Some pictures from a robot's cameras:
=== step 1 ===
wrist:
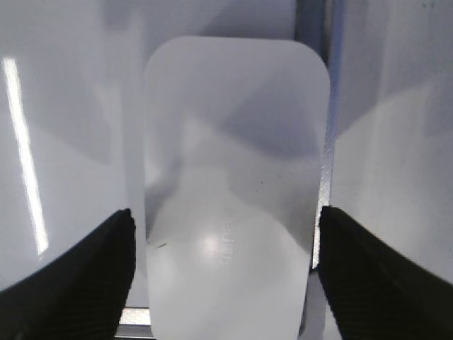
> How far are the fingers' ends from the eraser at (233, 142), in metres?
0.031 m
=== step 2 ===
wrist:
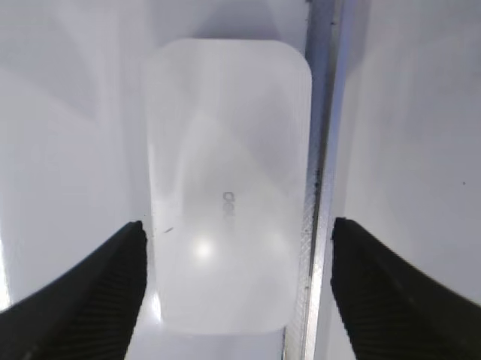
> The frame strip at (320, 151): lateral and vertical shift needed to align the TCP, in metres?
Right: 0.043 m, then up: 0.003 m
